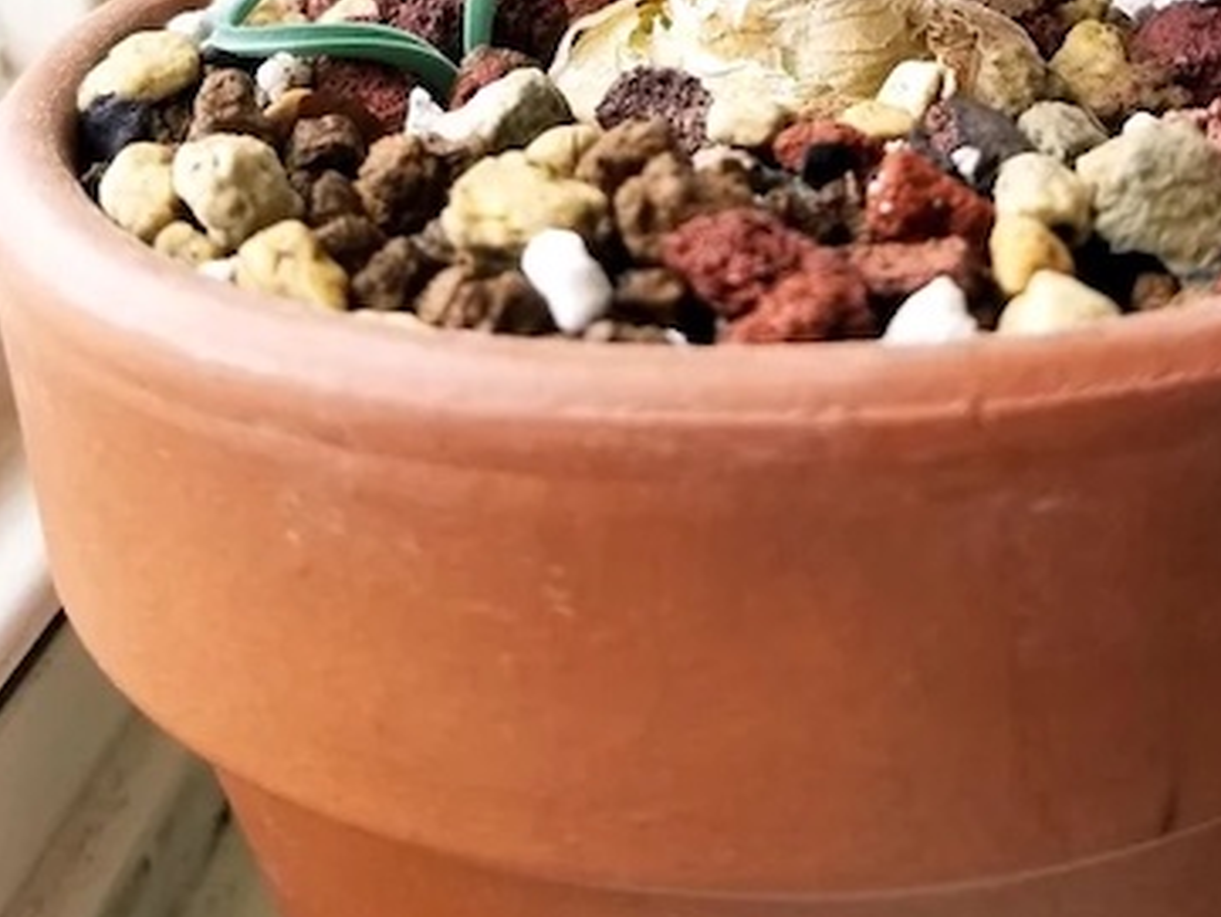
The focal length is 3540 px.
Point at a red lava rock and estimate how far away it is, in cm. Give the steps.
Pixel: (735, 255)
Edge pixels: (664, 262), (826, 255)
Size in the image = sqrt((826 - 664)^2 + (262 - 255)^2) = 162 px
True size: about 1.3 cm
Distance = focal length * true size / size in the image = 3540 * 1.3 / 162 = 28.4 cm
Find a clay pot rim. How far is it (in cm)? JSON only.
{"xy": [739, 377], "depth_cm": 26.1}
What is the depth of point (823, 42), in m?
0.323
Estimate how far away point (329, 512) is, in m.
0.270
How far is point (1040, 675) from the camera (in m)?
0.269
